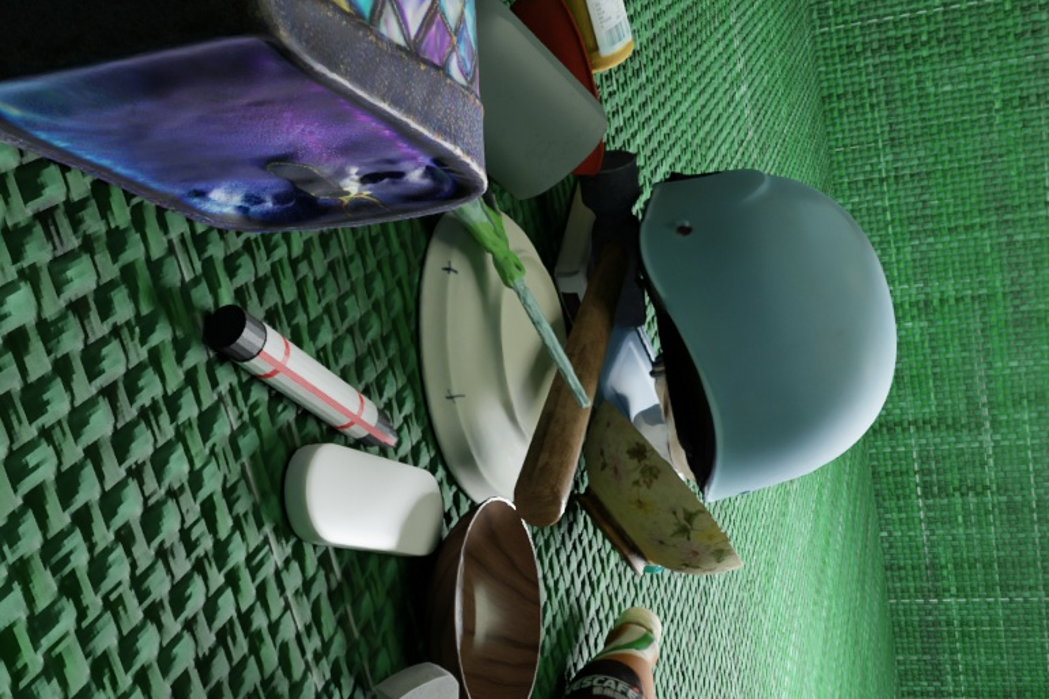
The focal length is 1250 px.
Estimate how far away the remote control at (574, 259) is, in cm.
91.8
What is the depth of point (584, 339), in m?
0.731
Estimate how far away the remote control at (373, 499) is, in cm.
57.8
